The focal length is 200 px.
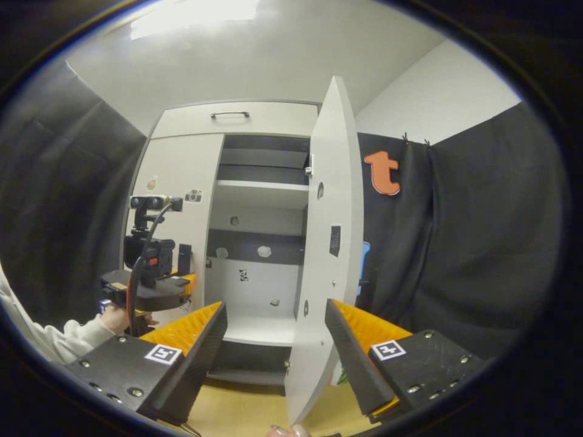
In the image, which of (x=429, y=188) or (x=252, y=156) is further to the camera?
(x=429, y=188)

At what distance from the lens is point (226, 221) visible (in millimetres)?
728

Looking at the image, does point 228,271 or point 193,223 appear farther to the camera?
point 228,271

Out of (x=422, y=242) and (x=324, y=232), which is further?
(x=422, y=242)

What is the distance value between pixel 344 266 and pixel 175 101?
2.190m

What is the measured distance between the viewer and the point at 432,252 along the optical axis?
31.66 inches

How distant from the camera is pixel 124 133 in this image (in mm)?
665

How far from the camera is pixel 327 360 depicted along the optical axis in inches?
6.34

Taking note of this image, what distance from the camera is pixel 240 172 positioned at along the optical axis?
2.346 ft

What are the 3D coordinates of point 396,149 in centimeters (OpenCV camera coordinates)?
(61.8, -45.4, 94.0)

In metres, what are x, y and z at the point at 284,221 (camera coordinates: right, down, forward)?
(-0.026, 0.012, 0.727)

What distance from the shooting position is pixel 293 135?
47.2 centimetres

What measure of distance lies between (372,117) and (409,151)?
105.4 centimetres

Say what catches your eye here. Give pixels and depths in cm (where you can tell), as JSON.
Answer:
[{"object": "tan floor", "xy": [242, 413]}, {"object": "cabinet", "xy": [248, 243], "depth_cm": 71.6}, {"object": "sleeve", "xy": [65, 337]}]

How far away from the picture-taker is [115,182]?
66.8 cm

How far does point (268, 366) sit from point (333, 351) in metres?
0.495

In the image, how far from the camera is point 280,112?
1.597 feet

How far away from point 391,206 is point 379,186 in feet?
0.416
